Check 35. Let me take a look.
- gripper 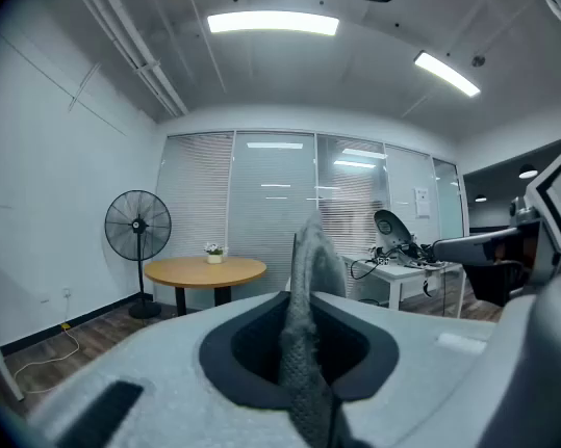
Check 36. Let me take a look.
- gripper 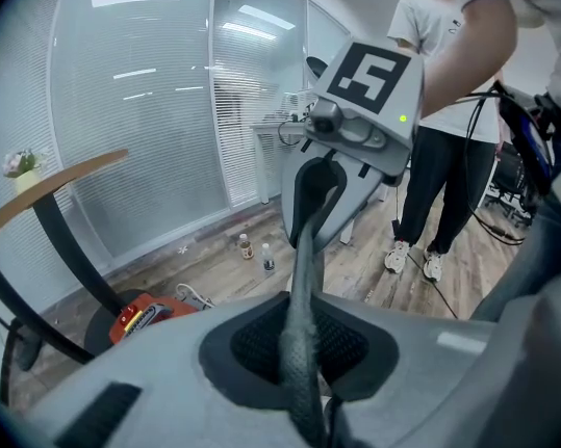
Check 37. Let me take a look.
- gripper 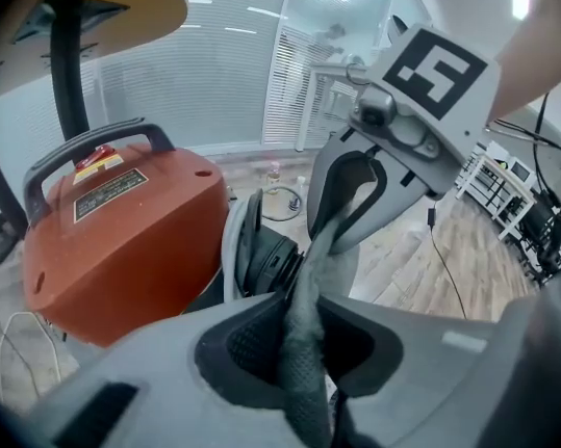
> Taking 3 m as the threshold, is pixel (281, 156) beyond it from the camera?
No.
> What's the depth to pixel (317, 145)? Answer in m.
1.48
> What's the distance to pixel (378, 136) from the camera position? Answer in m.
0.10
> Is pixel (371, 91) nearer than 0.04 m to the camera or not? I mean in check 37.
No.
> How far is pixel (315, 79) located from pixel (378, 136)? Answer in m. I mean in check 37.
1.32
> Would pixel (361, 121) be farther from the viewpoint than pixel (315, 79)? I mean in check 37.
No.
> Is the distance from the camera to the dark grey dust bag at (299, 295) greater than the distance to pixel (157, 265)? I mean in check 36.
No.
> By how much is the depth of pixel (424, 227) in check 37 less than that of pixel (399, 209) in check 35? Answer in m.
1.10
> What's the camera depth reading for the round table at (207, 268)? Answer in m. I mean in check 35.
1.14
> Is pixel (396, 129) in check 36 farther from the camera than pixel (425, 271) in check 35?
No.
